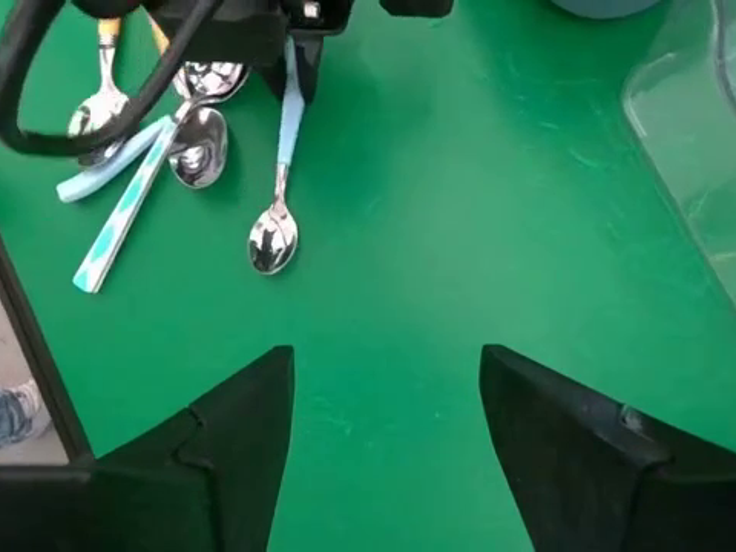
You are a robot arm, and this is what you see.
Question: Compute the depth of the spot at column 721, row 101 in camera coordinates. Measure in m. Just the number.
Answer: 0.295

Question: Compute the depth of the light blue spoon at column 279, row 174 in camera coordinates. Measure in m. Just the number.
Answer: 0.305

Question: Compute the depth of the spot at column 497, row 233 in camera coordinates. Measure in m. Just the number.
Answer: 0.297

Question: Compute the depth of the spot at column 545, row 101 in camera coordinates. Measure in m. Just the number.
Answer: 0.303

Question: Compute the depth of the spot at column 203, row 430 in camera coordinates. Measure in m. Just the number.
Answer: 0.065

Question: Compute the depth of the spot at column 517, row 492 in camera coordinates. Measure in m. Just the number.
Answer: 0.092

